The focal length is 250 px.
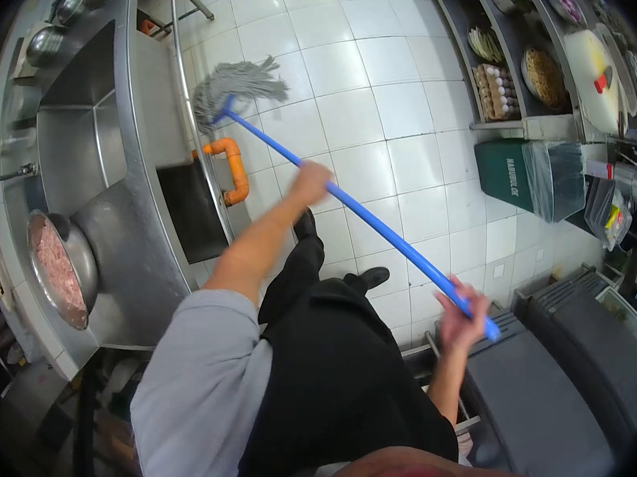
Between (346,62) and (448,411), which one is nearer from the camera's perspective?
(448,411)

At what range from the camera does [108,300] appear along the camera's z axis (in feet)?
1.83

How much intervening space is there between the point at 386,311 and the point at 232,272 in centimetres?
127.9

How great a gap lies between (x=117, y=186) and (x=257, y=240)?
39.6 centimetres

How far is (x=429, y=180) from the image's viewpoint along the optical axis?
1.26 meters

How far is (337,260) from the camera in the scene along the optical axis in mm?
1397

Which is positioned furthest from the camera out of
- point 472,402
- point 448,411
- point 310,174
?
point 472,402

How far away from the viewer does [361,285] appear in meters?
1.39

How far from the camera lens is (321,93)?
112.2 cm

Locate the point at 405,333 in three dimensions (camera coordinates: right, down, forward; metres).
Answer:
(0.638, 0.690, 1.617)

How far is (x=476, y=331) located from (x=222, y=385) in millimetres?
459

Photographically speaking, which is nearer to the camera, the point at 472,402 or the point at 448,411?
the point at 448,411

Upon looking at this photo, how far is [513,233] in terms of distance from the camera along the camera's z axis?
1.40 m

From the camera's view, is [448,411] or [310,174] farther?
[310,174]

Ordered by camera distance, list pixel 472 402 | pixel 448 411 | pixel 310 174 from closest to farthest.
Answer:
1. pixel 448 411
2. pixel 310 174
3. pixel 472 402

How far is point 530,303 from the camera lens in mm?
1245

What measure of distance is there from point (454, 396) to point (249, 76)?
152.7 cm

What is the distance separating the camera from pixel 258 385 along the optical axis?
7.56 inches

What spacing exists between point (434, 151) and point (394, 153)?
0.25 metres

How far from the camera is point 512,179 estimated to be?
904 mm

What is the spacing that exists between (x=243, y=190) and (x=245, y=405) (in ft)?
2.84

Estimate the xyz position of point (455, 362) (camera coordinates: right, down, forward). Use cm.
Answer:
(27.8, 24.8, 39.1)

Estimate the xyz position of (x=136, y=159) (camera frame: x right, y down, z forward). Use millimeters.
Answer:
(-393, -173, 404)
